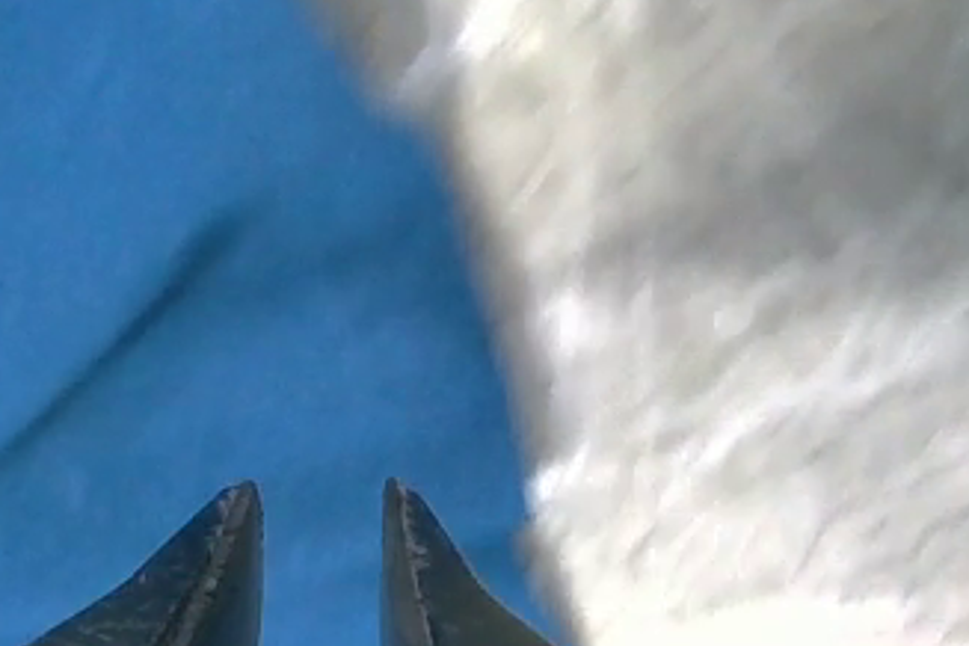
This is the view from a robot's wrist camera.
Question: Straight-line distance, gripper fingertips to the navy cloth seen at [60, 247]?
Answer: roughly 0.075 metres

